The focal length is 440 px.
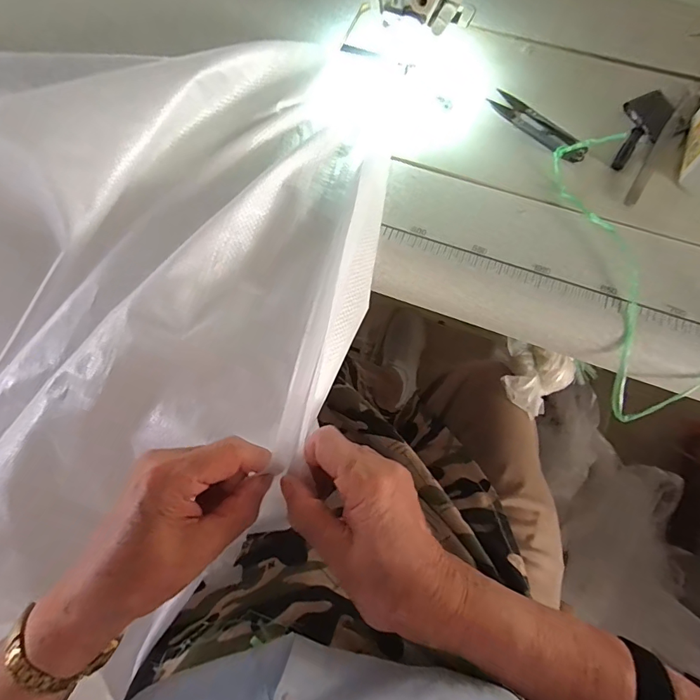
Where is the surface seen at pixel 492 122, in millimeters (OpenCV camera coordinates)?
(124, -198, 380)

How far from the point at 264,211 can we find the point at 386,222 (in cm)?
9.5

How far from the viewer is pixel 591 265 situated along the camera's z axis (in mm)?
337

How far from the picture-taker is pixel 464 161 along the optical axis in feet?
1.227

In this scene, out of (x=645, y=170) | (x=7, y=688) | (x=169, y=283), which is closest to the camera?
(x=7, y=688)

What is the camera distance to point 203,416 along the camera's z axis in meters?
0.306

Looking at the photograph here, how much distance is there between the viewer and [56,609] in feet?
0.733

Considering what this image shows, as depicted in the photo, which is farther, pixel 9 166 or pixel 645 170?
pixel 645 170

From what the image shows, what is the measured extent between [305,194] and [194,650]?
0.335 meters

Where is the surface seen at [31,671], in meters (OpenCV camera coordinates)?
(-0.160, 0.161, 0.219)

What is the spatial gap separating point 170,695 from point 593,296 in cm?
37.3

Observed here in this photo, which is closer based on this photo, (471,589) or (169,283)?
(471,589)

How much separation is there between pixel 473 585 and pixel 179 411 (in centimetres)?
22.0

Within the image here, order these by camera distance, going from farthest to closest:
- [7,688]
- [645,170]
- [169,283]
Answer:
[645,170] → [169,283] → [7,688]

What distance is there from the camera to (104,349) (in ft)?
1.012

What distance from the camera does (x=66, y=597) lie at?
22.4 cm

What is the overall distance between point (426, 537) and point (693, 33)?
0.520m

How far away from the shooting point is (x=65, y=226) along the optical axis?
0.341 m

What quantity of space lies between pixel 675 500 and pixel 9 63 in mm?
1073

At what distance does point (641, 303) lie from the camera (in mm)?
322

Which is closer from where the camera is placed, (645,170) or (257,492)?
(257,492)

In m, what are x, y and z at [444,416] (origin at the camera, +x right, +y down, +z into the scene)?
(0.113, 0.079, 0.522)

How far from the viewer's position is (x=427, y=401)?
579mm
